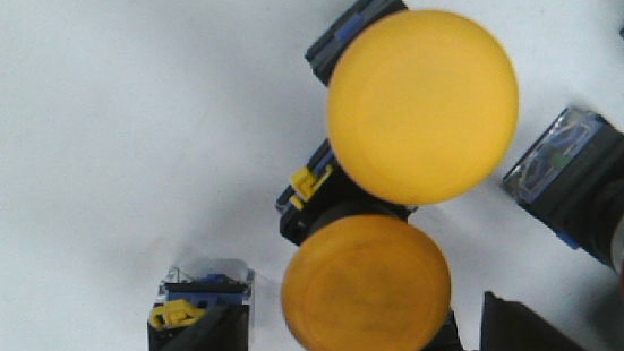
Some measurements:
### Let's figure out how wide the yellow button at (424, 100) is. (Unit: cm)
4

